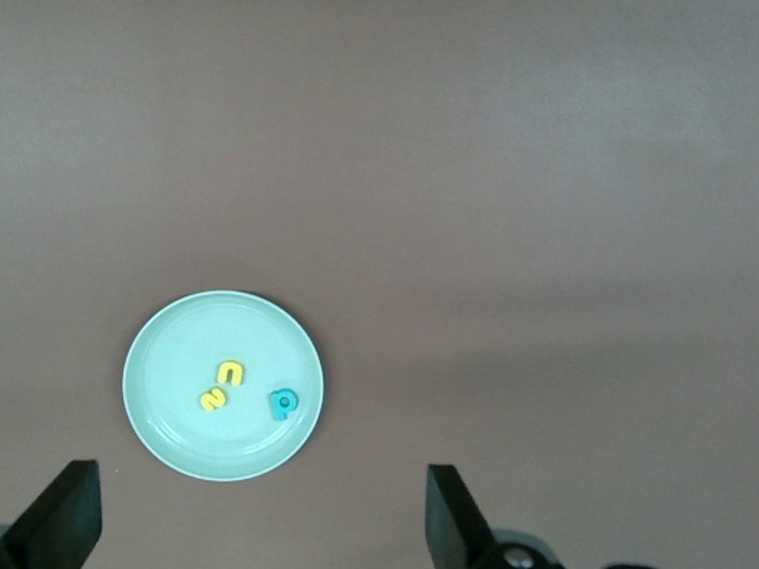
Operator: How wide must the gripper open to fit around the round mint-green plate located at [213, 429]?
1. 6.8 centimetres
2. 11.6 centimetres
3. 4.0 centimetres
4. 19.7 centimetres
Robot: 4
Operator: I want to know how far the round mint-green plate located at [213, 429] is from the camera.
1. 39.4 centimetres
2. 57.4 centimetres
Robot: 2
